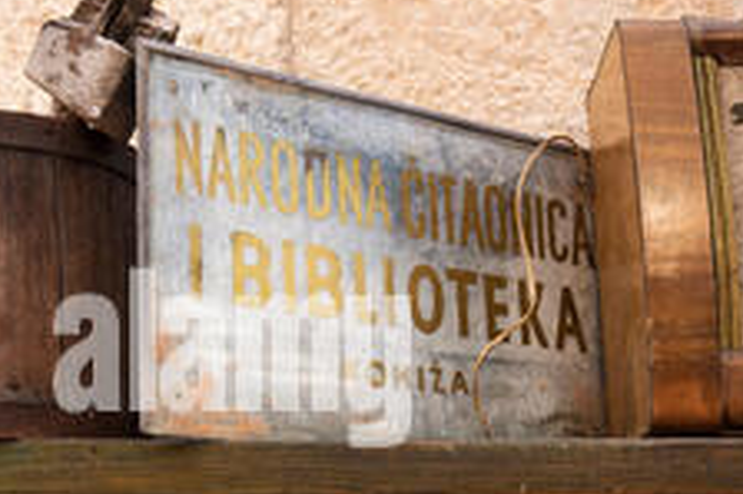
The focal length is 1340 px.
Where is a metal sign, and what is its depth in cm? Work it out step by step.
Location: (349, 266)
Edges: (140, 197), (598, 349)
Size in the image = √((598 − 140)² + (349 − 197)²) = 483 px
Real size ≈ 41.8 cm
Distance = focal length × real size ÷ size in the image = 1340 × 41.8 ÷ 483 = 116.0 cm
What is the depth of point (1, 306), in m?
1.124
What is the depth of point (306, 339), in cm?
113.4
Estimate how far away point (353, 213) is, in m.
1.178
